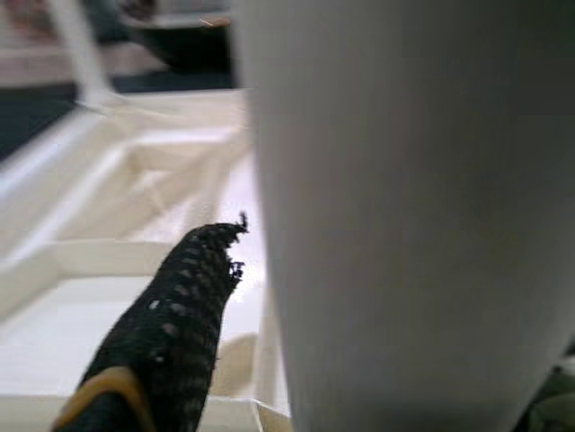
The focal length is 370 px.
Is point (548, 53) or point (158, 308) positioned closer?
point (548, 53)

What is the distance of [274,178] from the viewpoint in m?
0.055

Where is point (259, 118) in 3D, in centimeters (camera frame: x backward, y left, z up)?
(-5.3, 0.5, 1.4)

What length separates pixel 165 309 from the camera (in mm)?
65

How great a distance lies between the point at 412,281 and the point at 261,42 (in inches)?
1.54

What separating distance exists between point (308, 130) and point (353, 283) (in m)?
0.024

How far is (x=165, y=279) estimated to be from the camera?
7.3 centimetres

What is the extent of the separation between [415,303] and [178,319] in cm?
4.0

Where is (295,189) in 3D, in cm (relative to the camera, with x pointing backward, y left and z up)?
(-5.4, -0.1, 0.3)

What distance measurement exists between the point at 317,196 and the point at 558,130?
30 mm

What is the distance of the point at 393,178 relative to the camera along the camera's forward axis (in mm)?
47

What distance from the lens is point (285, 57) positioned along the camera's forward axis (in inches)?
1.84

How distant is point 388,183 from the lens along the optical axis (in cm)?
4.7

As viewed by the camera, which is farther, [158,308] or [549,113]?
[158,308]

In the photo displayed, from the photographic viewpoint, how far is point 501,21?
0.121 feet

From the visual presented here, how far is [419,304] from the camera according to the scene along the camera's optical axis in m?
0.054

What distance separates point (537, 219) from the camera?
1.88 inches

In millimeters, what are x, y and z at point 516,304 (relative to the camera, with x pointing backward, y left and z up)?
(-56, -35, -14)
